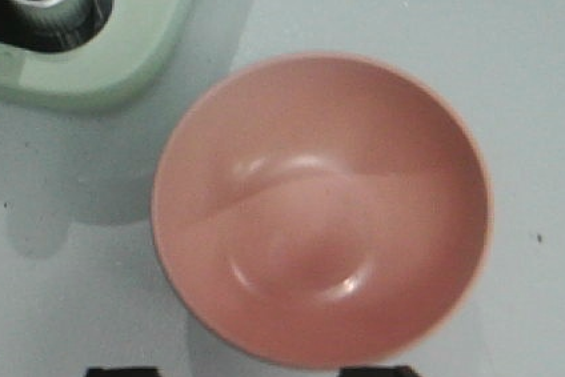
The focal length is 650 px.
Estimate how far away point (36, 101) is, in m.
0.282
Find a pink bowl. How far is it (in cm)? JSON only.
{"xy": [323, 195], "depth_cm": 30.1}
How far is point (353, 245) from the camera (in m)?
0.297
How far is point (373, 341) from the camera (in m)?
0.262
